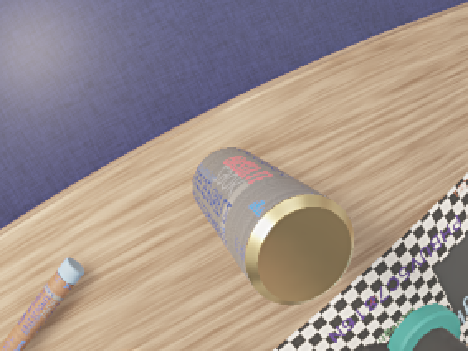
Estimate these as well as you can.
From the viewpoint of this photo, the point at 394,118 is 33.2 centimeters away.
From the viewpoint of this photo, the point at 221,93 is 94.5 centimeters away.
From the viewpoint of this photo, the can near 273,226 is 17.3 centimeters away.
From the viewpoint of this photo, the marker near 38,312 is 27.1 centimeters away.
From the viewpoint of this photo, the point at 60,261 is 28.5 centimeters away.
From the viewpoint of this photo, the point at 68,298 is 29.2 centimeters away.
